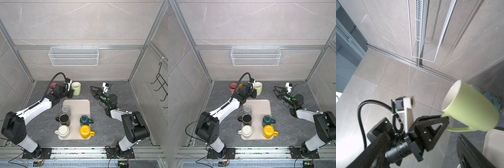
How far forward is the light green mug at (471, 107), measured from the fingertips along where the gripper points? 9.0cm
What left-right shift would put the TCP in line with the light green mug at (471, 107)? right by 10.6cm
